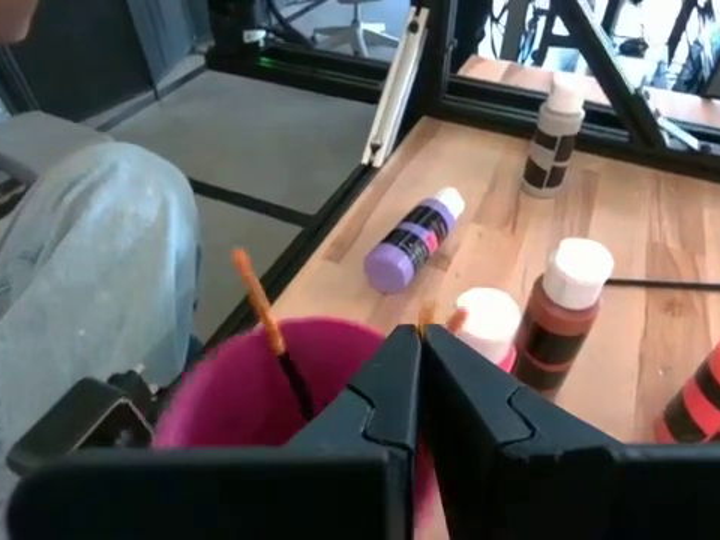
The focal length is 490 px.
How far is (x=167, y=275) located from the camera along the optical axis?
1.214 ft

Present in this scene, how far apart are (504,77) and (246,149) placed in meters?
1.572

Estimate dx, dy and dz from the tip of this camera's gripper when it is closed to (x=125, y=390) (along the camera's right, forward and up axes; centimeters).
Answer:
(-12.5, 12.5, -3.9)

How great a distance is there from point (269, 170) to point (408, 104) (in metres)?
1.453

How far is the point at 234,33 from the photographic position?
56.2 centimetres

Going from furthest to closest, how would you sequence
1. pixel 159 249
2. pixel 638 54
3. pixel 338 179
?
pixel 638 54
pixel 338 179
pixel 159 249

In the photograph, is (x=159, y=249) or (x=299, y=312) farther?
(x=159, y=249)

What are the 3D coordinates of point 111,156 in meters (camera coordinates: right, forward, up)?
(-0.202, 0.405, 0.092)

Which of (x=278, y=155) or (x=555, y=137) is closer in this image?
(x=555, y=137)

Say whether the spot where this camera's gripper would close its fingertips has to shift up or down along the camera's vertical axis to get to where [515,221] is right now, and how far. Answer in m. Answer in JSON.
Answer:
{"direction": "up", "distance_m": 0.057}

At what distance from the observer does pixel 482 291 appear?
20.5cm

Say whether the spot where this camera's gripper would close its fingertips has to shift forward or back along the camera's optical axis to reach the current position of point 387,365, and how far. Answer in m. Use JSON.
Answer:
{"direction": "back", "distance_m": 0.026}

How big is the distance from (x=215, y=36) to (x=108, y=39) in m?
1.863

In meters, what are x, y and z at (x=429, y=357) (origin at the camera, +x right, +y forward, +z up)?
(0.013, 0.090, -0.016)

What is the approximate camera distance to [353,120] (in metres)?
2.154

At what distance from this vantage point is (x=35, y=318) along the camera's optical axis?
0.353 meters

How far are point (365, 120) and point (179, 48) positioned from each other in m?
1.075

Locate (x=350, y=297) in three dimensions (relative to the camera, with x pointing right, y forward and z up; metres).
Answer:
(-0.006, 0.335, -0.019)

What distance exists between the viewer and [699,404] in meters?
0.225

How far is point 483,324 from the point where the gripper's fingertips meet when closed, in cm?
9.1

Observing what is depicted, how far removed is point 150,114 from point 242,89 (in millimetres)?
443

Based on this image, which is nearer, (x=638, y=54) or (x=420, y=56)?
(x=420, y=56)

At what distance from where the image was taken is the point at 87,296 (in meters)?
0.359

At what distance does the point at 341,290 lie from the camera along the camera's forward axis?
0.340 meters

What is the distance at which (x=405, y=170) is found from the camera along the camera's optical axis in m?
0.445

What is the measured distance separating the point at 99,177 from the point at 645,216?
0.443 metres

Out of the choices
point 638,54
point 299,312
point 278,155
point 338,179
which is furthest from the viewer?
point 638,54
